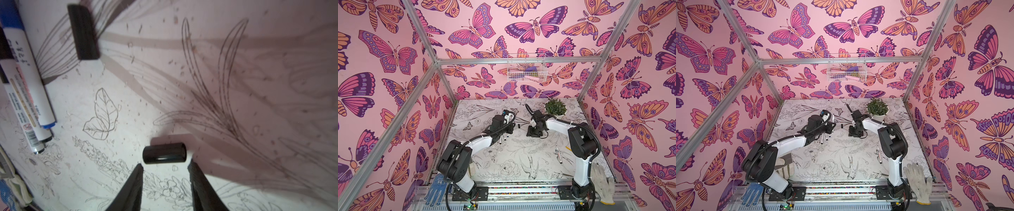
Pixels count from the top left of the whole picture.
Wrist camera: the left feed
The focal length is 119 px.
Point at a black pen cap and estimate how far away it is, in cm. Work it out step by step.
Position in the image: (164, 153)
Edges: (142, 155), (186, 151)
Span in pixels = sqrt((186 - 142)^2 + (155 - 151)^2) = 44 px
Real span: about 3.6 cm
Distance from the camera = focal length * real span / span in pixels = 119 * 3.6 / 44 = 9.7 cm
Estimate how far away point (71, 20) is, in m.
0.085
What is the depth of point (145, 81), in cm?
9.0
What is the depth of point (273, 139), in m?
0.071
